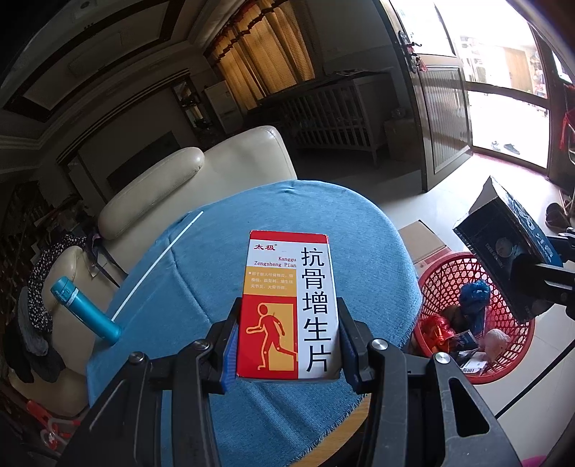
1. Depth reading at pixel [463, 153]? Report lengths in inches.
53.4 in
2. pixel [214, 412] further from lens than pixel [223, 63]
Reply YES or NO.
NO
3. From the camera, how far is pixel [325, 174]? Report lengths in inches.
82.9 in
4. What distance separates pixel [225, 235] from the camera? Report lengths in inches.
23.0 in
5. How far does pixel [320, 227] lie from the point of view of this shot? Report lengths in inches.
17.8 in
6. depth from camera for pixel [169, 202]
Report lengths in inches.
30.4 in
